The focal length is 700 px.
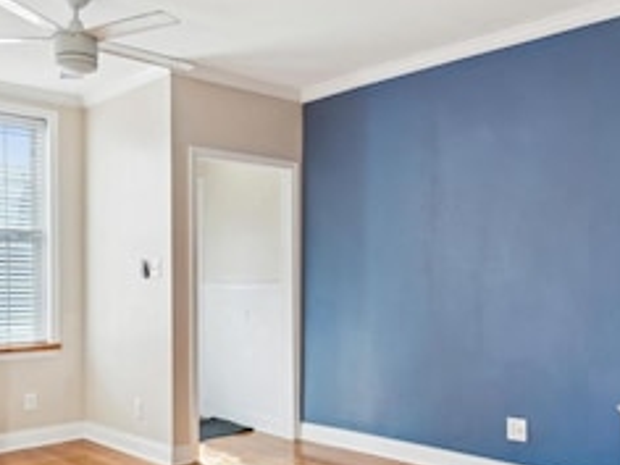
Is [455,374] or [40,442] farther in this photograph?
[40,442]

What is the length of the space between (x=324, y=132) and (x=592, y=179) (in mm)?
2229

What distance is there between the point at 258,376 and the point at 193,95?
7.69 feet

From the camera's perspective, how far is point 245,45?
452cm

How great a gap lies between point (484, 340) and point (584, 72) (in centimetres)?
167

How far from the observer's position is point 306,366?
17.8 feet

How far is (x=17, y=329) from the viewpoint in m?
5.45

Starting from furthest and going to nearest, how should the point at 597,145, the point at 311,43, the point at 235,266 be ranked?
the point at 235,266 > the point at 311,43 > the point at 597,145

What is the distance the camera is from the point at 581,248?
3817 mm

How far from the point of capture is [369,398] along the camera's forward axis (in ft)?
16.2

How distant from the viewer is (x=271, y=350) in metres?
5.69

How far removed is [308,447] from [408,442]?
0.85m

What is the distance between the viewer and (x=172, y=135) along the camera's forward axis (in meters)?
4.85

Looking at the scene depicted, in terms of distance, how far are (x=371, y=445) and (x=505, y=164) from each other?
2167 millimetres

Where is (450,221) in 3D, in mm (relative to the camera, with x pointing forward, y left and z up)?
(4497, -924, 55)

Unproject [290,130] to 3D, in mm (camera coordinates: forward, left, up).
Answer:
(5559, 131, 779)

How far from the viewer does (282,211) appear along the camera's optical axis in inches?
222

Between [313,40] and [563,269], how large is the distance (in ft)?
6.71

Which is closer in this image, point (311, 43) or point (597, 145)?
point (597, 145)

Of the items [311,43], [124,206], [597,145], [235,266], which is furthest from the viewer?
[235,266]

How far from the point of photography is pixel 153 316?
16.2 feet

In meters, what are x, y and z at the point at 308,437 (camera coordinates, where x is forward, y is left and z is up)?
(5.33, -0.01, -1.60)

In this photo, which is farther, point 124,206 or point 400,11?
point 124,206
